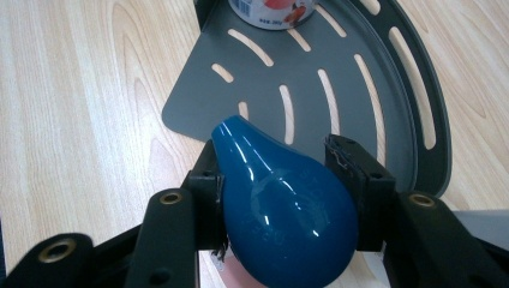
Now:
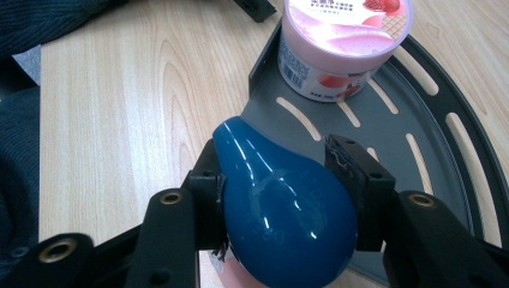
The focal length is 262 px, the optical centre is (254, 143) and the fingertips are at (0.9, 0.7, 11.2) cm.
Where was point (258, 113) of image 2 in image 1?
[211, 46]
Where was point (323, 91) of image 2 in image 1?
[271, 16]
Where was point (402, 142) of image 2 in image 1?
[351, 62]
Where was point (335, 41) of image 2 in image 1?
out of view
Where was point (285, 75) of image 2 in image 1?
[232, 3]
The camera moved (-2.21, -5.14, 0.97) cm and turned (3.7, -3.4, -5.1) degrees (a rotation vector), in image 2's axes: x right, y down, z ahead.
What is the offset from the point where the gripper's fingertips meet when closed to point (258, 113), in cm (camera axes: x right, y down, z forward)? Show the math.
In image 1: (211, 46)
Lens distortion: small
With the camera's turn undone = (211, 46) rotated by (-3.7, 3.4, 5.1) degrees = (235, 63)
Disparity in y = 63 − 113 = -50 px
Pixels from centre = 63 − 143 = -80 px
Depth = (focal length × move down − pixels from centre × move ahead) ÷ disparity = (262 × (-5.14) − (-80) × 0.97) ÷ (-50) = (-1346.68 − (-77.6)) ÷ (-50) = -1269.08 ÷ (-50) = 25.4 cm
Right of the camera = (x − centre x) × depth ÷ focal length = (258 − 254) × 25.4 ÷ 262 = 0.4 cm
Down from the camera = (y − centre y) × depth ÷ focal length = (113 − 143) × 25.4 ÷ 262 = -2.9 cm
Offset = (right, down, depth) − fingertips = (0.4, -2.9, 25.4) − (0.9, 0.7, 11.2) = (-0.5, -3.6, 14.2) cm
If I closed now, would that point be between the fingertips? no
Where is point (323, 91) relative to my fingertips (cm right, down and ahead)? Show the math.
In image 1: (271, 16)
Lens distortion: small
With the camera's turn undone = (271, 16) rotated by (-3.7, 3.4, 5.1) degrees = (296, 38)
Disparity in y = 38 − 91 = -53 px
Pixels from centre = 38 − 143 = -105 px
Depth = (focal length × move down − pixels from centre × move ahead) ÷ disparity = (262 × (-5.14) − (-105) × 0.97) ÷ (-53) = (-1346.68 − (-101.85)) ÷ (-53) = -1244.83 ÷ (-53) = 23.5 cm
Right of the camera = (x − centre x) × depth ÷ focal length = (323 − 254) × 23.5 ÷ 262 = 6.2 cm
Down from the camera = (y − centre y) × depth ÷ focal length = (91 − 143) × 23.5 ÷ 262 = -4.7 cm
Offset = (right, down, depth) − fingertips = (6.2, -4.7, 23.5) − (0.9, 0.7, 11.2) = (5.3, -5.4, 12.3) cm
If I closed now, would that point be between the fingertips? no
